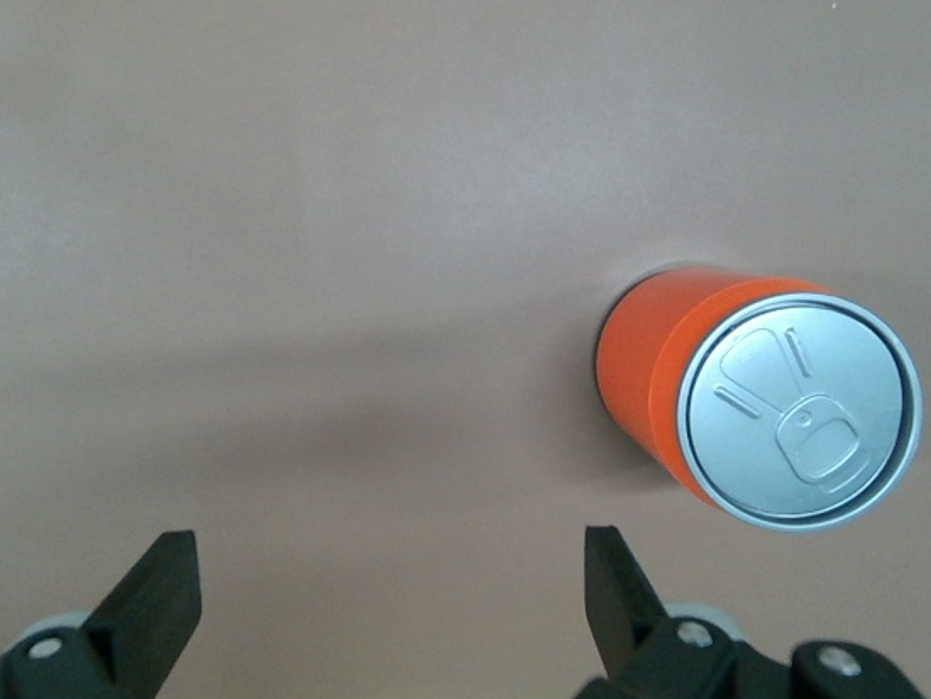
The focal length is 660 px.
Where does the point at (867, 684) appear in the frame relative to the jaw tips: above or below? In the frame, the point at (867, 684) is below the jaw tips.
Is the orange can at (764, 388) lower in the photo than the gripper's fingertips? No.
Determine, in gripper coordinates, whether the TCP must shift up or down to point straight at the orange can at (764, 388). It's down in the gripper's frame.
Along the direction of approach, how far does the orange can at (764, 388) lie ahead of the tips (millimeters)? I'd say 273mm.
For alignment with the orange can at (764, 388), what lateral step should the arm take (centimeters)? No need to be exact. About 24cm right.
